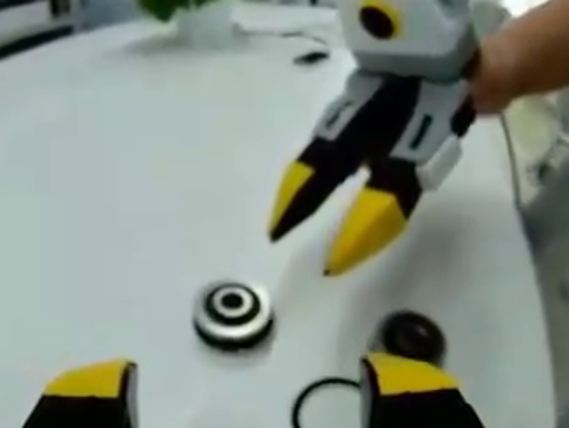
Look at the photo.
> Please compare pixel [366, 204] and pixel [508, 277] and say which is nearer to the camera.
pixel [366, 204]
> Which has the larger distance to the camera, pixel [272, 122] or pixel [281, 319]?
pixel [272, 122]
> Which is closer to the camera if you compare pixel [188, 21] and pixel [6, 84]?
pixel [6, 84]
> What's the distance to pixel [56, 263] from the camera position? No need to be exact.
22 centimeters
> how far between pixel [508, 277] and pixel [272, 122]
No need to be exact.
30 centimeters
